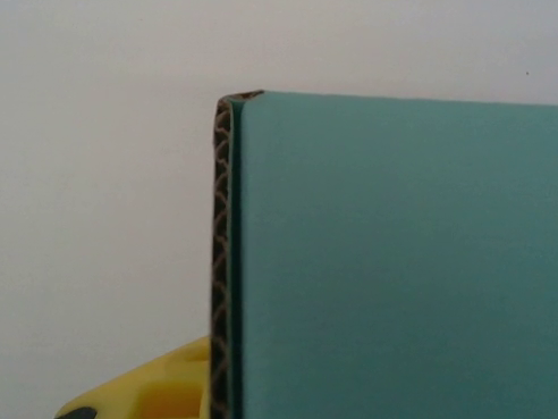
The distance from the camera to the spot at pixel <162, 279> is twenty-five centimetres.
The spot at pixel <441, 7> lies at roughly thirty-eight centimetres from the camera.
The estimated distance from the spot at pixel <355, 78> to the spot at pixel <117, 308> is twenty-three centimetres.
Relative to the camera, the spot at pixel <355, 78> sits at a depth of thirty-three centimetres.
